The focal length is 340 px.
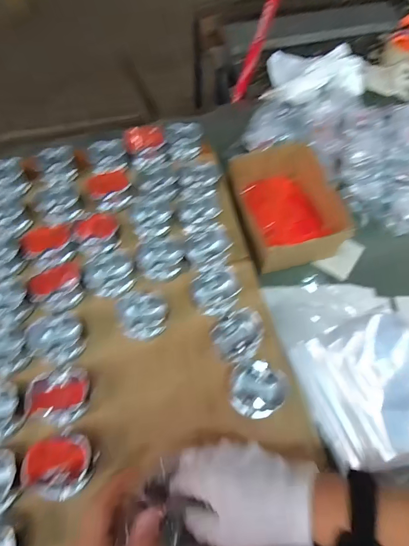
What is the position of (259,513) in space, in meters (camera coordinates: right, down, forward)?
(0.046, 0.200, 0.280)

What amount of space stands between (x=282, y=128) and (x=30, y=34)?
1.591m

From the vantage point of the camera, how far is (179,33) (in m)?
1.862

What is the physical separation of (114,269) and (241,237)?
0.214 metres

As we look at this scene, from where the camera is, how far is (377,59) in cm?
86.2

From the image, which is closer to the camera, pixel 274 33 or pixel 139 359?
pixel 139 359

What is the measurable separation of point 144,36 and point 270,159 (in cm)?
161.4

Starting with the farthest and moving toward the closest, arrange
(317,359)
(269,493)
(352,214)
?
1. (352,214)
2. (317,359)
3. (269,493)

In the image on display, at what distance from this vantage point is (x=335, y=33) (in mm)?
907

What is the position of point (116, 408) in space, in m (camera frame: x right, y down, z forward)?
(-0.116, 0.177, 0.440)

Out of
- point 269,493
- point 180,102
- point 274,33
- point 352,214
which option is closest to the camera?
point 269,493

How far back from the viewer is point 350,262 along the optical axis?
2.004ft

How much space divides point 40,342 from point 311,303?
42.4cm

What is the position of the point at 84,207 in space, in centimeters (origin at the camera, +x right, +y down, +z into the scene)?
(-20.6, -11.3, 57.5)

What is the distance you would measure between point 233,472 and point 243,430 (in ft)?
0.495

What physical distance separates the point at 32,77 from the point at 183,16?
0.899 m

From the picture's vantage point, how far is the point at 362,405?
489mm

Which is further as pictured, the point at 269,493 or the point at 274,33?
the point at 274,33

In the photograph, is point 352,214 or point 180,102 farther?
point 180,102

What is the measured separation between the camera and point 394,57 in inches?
31.83

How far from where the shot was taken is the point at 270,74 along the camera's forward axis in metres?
0.844

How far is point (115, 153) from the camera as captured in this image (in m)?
0.615

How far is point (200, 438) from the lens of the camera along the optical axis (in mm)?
436
